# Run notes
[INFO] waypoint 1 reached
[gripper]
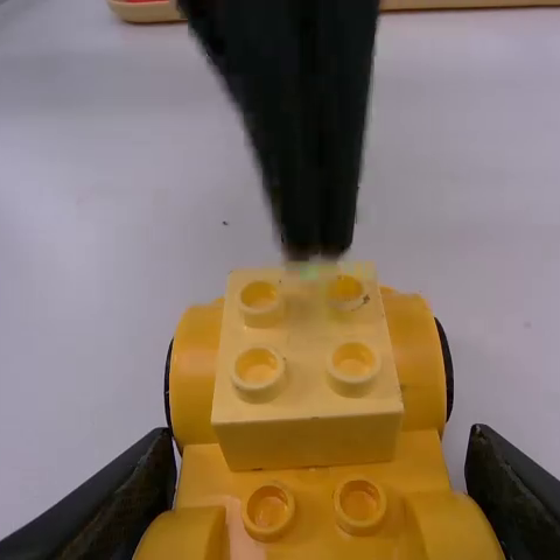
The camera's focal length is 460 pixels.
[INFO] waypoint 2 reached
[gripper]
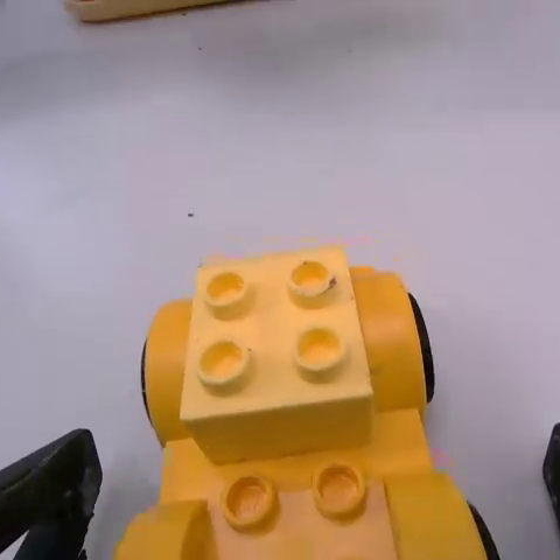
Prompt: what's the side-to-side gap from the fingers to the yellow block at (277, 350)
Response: Left: 0.8 cm.

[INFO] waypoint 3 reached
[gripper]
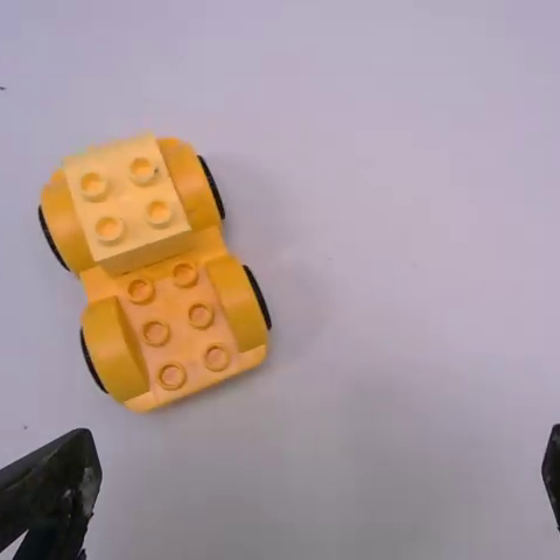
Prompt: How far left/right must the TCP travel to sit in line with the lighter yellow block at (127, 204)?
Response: Left: 6.3 cm.

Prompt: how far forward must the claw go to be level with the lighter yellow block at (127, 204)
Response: Approx. 7.4 cm.

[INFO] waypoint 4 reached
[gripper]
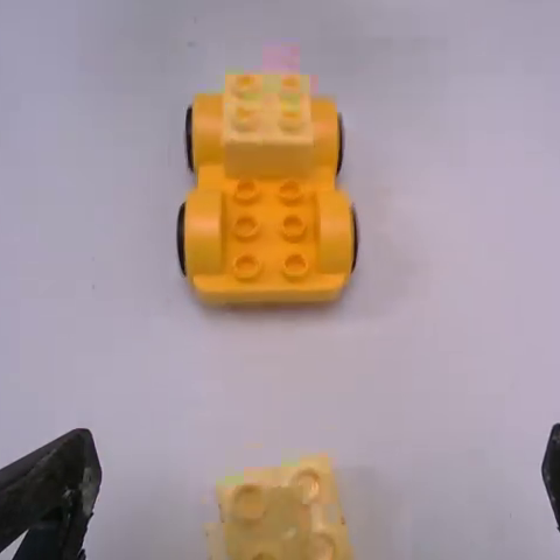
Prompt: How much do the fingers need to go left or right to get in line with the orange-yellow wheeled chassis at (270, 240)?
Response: Left: 1.8 cm.

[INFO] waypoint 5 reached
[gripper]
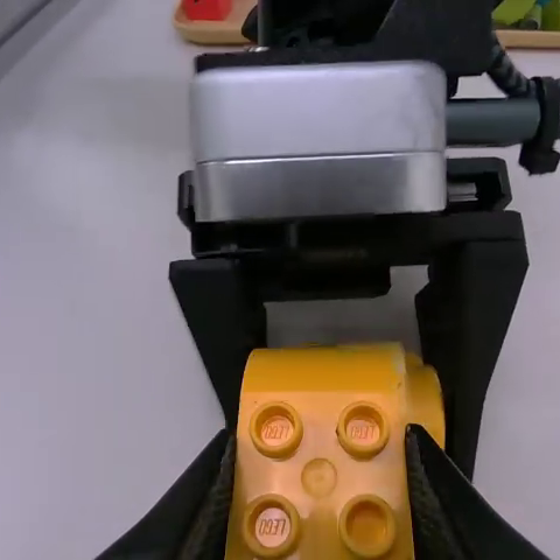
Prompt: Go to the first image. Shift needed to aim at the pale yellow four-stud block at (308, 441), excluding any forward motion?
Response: Left: 0.3 cm and up: 1.4 cm.

